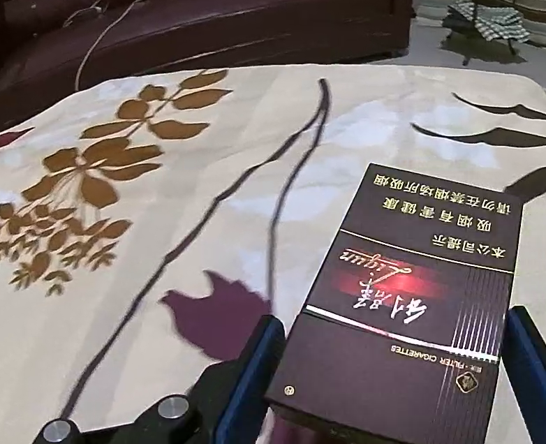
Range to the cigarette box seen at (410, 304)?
10.8 cm

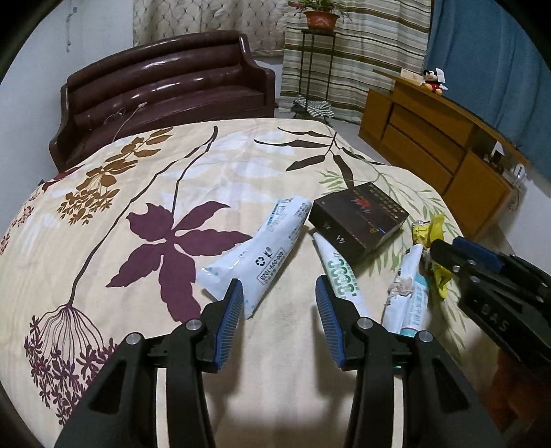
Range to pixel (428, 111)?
90.9 cm

